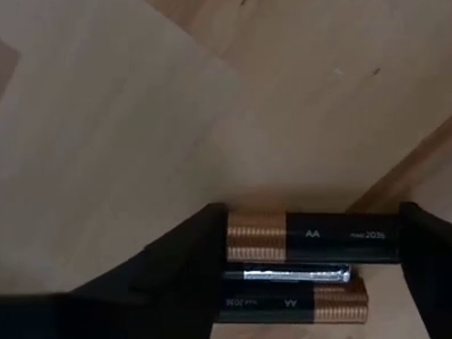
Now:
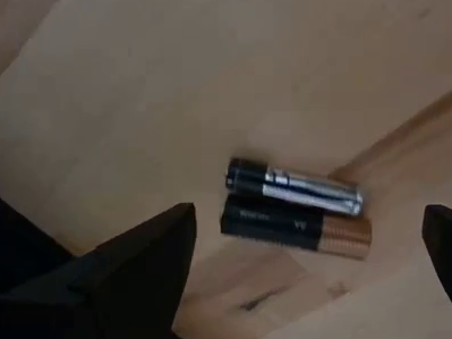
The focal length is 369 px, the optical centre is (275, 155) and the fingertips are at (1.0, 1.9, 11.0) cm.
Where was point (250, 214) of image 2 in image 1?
[237, 303]
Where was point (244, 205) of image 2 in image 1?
[227, 293]
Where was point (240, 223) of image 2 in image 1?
[229, 312]
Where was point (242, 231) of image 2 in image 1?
[233, 319]
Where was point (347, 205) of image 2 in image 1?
[336, 274]
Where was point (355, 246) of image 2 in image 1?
[351, 311]
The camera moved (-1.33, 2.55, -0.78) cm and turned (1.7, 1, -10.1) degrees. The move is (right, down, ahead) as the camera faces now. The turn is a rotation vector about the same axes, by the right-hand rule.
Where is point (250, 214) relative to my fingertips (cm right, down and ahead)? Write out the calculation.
Same point in image 1: (237, 303)
Lens distortion: small
Without the rotation = (237, 303) rotated by (-1.7, -1, 10.1) degrees = (203, 306)
Parallax in y = 306 - 214 = 92 px
Pixels from centre = 306 - 155 = 151 px
Depth = (focal length * move down - pixels from centre * move ahead) / parallax = (369 * 2.55 - 151 * (-0.78)) / 92 = (940.95 - (-117.78)) / 92 = 1058.73 / 92 = 11.5 cm
Right of the camera = (x - centre x) * depth / focal length = (250 - 275) * 11.5 / 369 = -0.8 cm
Down from the camera = (y - centre y) * depth / focal length = (214 - 155) * 11.5 / 369 = 1.8 cm
Offset = (right, down, depth) - fingertips = (-0.8, 1.8, 11.5) - (1.0, 1.9, 11.0) = (-1.8, -0.1, 0.5) cm
Between the fingers? maybe
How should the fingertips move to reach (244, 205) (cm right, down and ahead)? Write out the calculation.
Same point in image 1: (227, 293)
Lens distortion: small
Without the rotation = (227, 293) rotated by (-1.7, -1, 10.1) degrees = (195, 295)
Parallax in y = 295 - 205 = 90 px
Pixels from centre = 295 - 155 = 140 px
Depth = (focal length * move down - pixels from centre * move ahead) / parallax = (369 * 2.55 - 140 * (-0.78)) / 90 = (940.95 - (-109.2)) / 90 = 1050.15 / 90 = 11.7 cm
Right of the camera = (x - centre x) * depth / focal length = (244 - 275) * 11.7 / 369 = -1.0 cm
Down from the camera = (y - centre y) * depth / focal length = (205 - 155) * 11.7 / 369 = 1.6 cm
Offset = (right, down, depth) - fingertips = (-1.0, 1.6, 11.7) - (1.0, 1.9, 11.0) = (-2.0, -0.3, 0.7) cm
Between the fingers? maybe
